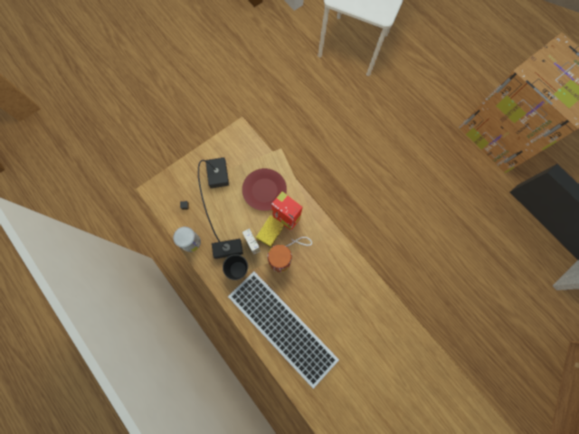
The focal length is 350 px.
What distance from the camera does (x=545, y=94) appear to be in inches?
70.45

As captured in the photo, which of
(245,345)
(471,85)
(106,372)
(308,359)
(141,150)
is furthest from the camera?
(471,85)

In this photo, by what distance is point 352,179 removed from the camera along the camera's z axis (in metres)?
2.28

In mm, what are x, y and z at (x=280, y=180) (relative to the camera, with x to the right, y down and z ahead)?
(-34, -146, 1377)

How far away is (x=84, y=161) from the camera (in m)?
2.27

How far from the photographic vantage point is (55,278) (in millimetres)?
942

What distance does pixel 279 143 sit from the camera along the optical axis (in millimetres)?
2337

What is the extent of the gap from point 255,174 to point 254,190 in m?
0.07

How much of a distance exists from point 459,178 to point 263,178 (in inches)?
60.49

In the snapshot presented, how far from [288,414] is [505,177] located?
2.02 m

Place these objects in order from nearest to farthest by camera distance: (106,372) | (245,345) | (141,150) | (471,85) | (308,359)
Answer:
(106,372) → (308,359) → (245,345) → (141,150) → (471,85)

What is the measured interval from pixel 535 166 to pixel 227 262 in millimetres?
2235

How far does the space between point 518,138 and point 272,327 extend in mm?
1864

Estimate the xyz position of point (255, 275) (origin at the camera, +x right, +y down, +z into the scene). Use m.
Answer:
(-0.126, 0.216, 1.278)

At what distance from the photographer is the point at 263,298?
125.4cm

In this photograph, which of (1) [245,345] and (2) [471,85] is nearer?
(1) [245,345]

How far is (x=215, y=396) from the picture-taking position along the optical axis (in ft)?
4.70

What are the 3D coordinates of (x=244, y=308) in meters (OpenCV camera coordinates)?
(-0.161, 0.331, 1.244)

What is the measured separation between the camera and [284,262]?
1179 millimetres

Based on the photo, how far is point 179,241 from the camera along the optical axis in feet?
3.96

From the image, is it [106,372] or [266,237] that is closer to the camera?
[106,372]

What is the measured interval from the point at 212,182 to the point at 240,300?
0.46 meters
